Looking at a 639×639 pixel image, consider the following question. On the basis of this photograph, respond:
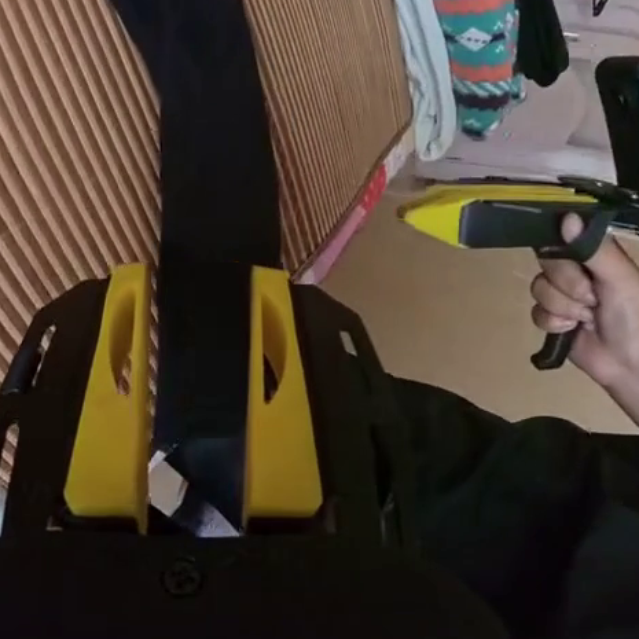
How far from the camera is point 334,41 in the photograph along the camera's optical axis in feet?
1.306

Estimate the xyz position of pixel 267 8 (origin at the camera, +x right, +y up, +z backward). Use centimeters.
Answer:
(-2.9, 28.6, -28.5)

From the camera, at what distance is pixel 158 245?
0.261 m

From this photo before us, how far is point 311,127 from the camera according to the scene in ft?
1.310

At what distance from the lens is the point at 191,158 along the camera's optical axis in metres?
0.255

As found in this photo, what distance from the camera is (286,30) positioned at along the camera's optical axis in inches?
12.48

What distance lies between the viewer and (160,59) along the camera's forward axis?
206mm

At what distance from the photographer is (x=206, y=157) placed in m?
0.264

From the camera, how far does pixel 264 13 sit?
28.3cm

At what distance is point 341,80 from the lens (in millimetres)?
434
